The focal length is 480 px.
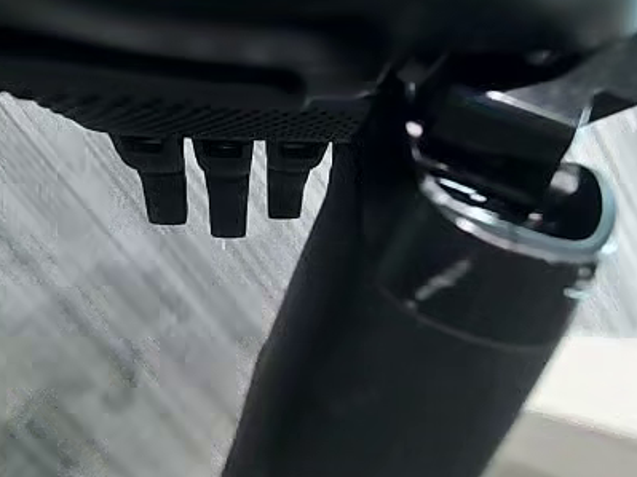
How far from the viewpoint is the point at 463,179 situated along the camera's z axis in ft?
0.208

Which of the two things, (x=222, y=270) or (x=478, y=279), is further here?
(x=222, y=270)

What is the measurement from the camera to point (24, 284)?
51.0 centimetres

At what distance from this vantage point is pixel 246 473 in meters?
0.090

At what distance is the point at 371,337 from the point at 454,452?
2.2 centimetres

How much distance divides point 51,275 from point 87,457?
0.209m

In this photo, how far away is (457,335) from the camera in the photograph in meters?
0.066

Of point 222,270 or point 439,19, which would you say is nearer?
point 439,19

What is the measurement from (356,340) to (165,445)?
0.590m

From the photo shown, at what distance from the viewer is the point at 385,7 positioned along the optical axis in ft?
0.168

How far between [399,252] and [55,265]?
1.818ft

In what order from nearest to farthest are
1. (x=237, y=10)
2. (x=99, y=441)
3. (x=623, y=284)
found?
1. (x=237, y=10)
2. (x=99, y=441)
3. (x=623, y=284)

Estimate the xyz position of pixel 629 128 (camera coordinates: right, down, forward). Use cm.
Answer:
(58.7, -21.0, 96.1)

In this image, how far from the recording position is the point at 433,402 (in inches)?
2.78

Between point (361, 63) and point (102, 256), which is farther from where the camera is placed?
point (102, 256)

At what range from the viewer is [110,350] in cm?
55.0

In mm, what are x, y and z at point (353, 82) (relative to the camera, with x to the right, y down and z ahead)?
(4, -19, 59)

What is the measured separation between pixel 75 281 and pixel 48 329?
0.192 feet

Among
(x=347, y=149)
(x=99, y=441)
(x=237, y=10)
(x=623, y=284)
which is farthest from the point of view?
(x=623, y=284)

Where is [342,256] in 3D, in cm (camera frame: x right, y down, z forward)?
(0.3, 0.2, 6.9)

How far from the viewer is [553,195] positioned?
66mm

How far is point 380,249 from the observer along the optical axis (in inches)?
2.56

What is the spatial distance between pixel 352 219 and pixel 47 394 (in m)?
0.571
